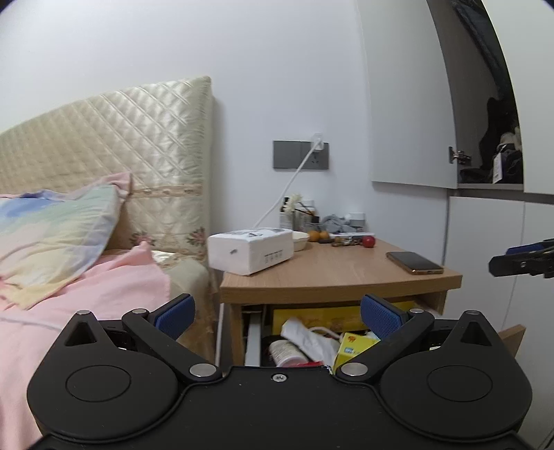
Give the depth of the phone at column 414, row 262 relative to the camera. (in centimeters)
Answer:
It's 43.3 centimeters away.
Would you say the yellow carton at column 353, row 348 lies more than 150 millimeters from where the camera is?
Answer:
yep
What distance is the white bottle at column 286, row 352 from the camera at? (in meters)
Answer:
It's roughly 0.346 meters from the lens.
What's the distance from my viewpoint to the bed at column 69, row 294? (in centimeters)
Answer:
It's about 27.7 centimeters away.
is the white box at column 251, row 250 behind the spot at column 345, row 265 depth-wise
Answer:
nope
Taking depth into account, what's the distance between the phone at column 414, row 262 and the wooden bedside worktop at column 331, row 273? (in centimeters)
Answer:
approx 17.0 centimeters
